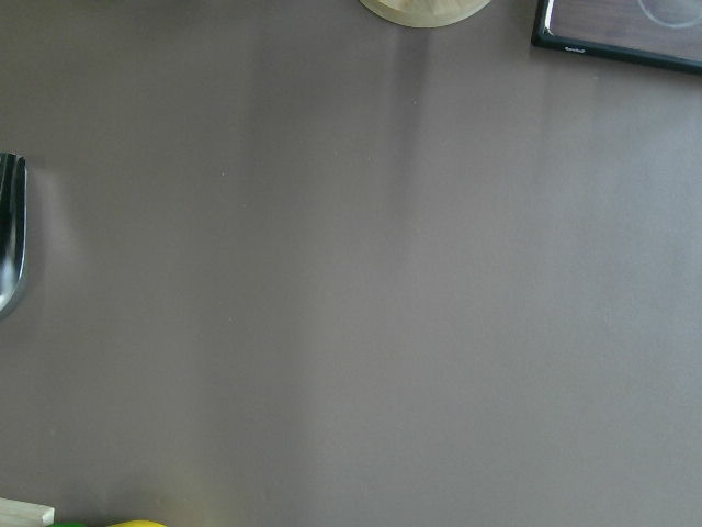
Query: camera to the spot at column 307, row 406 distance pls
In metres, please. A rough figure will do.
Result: Approximately 0.43 meters
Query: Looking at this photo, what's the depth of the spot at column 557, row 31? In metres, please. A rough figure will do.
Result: Approximately 0.41 meters
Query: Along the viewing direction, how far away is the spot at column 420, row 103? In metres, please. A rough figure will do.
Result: Approximately 0.42 meters
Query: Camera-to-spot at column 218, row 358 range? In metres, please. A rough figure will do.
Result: Approximately 0.43 meters
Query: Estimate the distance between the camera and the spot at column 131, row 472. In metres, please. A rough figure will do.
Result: Approximately 0.43 meters
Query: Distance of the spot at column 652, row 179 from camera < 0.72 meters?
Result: Yes
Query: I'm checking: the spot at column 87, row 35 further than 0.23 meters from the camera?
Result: Yes
